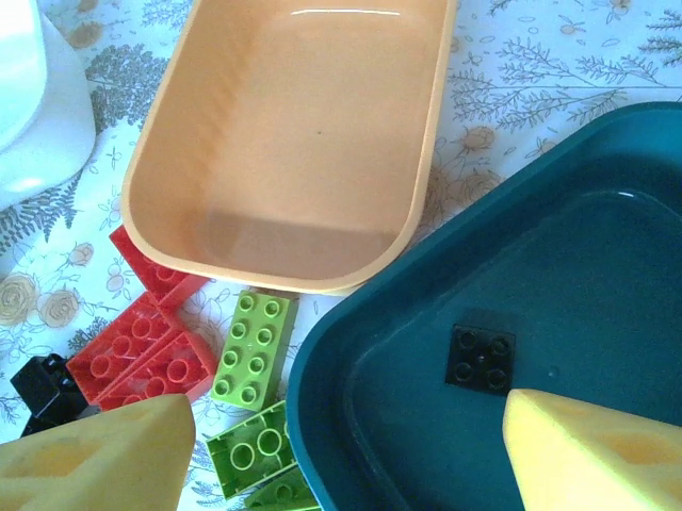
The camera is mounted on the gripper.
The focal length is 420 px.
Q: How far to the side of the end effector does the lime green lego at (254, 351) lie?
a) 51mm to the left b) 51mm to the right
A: a
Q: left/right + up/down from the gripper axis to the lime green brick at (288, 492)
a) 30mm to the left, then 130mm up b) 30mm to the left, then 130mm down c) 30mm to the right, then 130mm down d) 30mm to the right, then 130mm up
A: b
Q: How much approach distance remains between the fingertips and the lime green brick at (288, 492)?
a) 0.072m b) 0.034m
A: a
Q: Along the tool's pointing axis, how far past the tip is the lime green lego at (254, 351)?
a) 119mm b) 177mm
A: a
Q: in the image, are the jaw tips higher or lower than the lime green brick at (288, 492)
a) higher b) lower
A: a
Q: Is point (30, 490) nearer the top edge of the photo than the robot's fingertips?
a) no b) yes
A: a
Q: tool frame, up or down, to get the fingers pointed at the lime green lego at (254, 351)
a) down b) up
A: a
